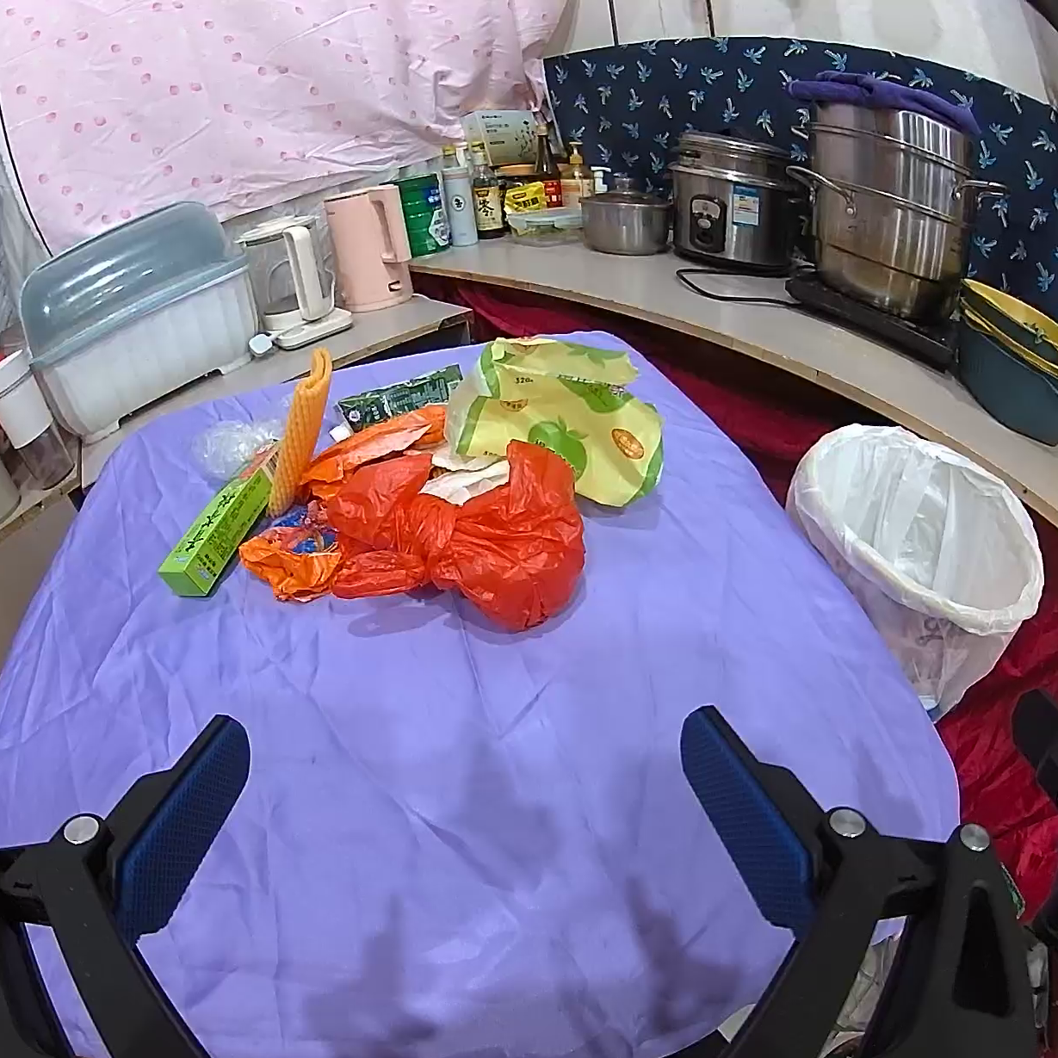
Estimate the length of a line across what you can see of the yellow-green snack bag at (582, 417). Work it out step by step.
Physical size: about 14.5 cm
Edge pixels: (465, 376), (663, 446)
Size in pixels = sqrt((663 - 465)^2 + (446 - 376)^2) = 210 px
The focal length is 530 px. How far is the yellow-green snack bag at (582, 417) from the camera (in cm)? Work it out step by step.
Distance from the camera = focal length * physical size / size in pixels = 530 * 14.5 / 210 = 36.6 cm
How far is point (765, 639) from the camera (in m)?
0.287
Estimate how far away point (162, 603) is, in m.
0.361
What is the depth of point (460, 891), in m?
0.208
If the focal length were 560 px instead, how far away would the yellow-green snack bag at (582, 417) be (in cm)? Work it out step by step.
Distance from the camera = focal length * physical size / size in pixels = 560 * 14.5 / 210 = 38.7 cm
